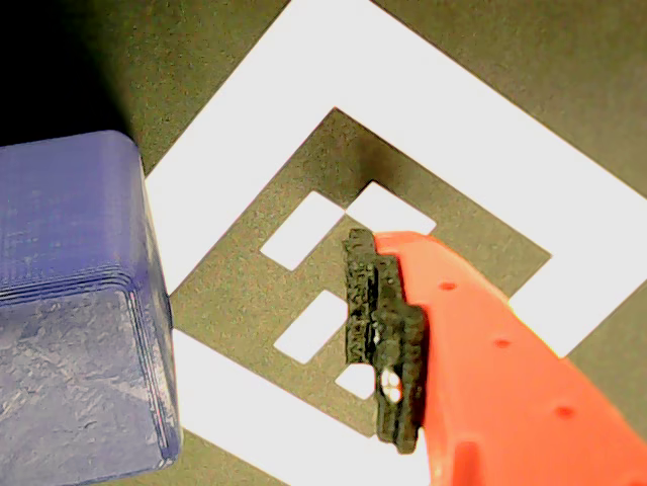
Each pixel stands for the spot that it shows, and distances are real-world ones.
[request] distance between the spot at pixel (21, 185) and the spot at pixel (491, 185)? Answer in a sentence.
[reply] A straight line from the spot at pixel (21, 185) to the spot at pixel (491, 185) would be 6.2 cm long.
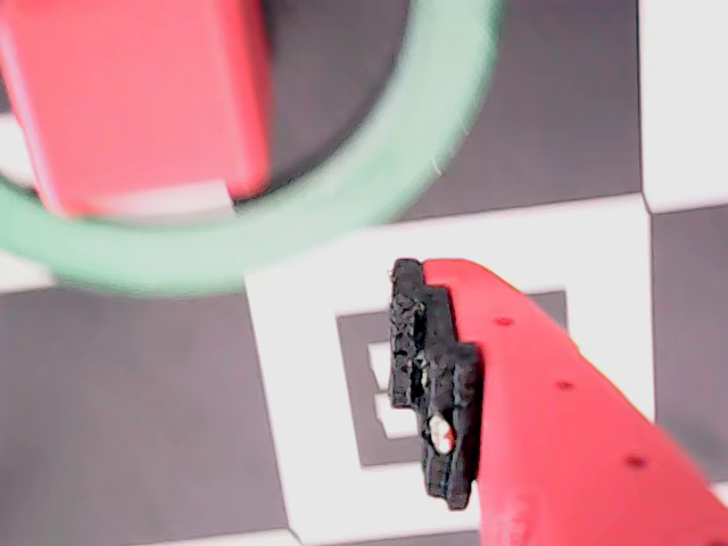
[request] distance between the spot at pixel (182, 438) and the spot at pixel (43, 331)? Answer in a sentence.
[reply] A straight line from the spot at pixel (182, 438) to the spot at pixel (43, 331) would be 2.9 cm long.
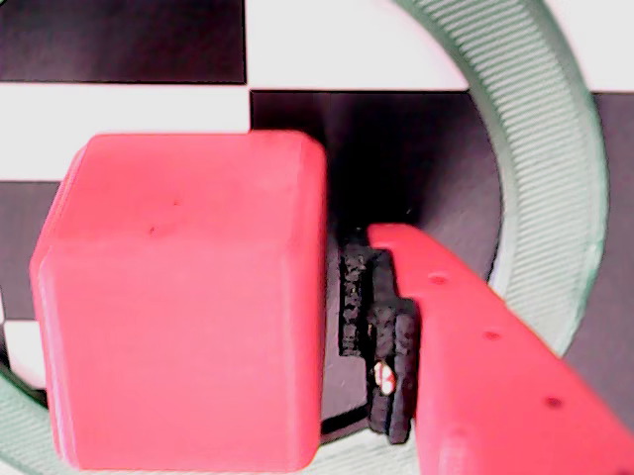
[request] distance between the spot at pixel (416, 142) and the spot at pixel (576, 166)? Answer in a sentence.
[reply] A straight line from the spot at pixel (416, 142) to the spot at pixel (576, 166) would be 1.7 cm long.
